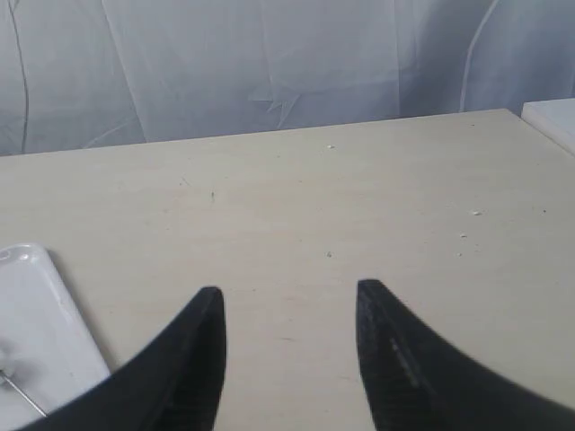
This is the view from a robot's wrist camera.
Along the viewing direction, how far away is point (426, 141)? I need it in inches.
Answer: 22.8 inches
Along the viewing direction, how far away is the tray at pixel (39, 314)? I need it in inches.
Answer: 14.4 inches
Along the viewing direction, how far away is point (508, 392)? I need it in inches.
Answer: 2.6 inches
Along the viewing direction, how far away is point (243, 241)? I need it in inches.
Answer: 17.0 inches
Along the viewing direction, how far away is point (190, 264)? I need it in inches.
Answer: 16.1 inches
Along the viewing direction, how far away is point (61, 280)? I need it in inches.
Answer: 15.6 inches
